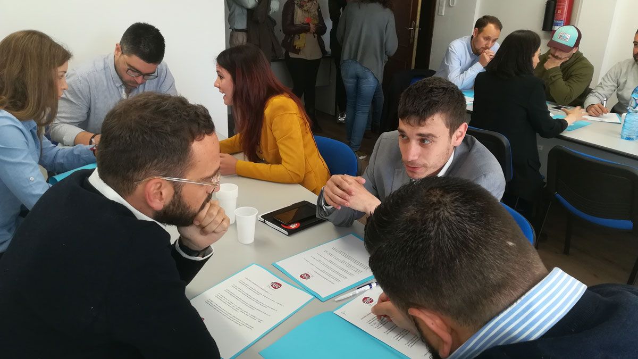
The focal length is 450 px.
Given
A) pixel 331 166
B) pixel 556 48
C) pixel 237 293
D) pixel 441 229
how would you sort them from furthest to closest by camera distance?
pixel 556 48 > pixel 331 166 > pixel 237 293 > pixel 441 229

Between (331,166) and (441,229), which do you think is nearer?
(441,229)

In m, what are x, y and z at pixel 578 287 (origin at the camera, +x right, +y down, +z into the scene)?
(0.44, 0.18, 0.77)

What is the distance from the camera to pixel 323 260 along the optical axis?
57.2 inches

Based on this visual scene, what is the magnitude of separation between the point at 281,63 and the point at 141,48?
3.63 meters

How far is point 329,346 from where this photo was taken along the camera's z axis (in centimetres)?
109

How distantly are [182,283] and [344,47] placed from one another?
160 inches

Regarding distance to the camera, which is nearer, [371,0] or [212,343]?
[212,343]

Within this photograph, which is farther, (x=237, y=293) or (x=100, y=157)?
(x=237, y=293)

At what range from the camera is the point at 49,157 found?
84.7 inches

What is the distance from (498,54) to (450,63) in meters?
1.27

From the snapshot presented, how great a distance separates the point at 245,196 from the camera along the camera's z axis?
1.93 m

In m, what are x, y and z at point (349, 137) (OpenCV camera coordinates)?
(0.34, -0.48, 5.15)

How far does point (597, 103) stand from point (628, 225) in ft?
5.07

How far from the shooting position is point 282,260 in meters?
1.44

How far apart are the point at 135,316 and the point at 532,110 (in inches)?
105

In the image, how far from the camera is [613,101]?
452cm

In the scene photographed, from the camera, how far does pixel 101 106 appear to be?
2.60 meters

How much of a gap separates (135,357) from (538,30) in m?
5.22

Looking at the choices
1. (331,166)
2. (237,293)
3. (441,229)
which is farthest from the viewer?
(331,166)

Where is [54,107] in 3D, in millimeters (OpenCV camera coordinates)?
(-1091, -298, 1871)

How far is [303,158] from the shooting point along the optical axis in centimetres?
209

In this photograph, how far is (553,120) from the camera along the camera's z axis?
9.46ft
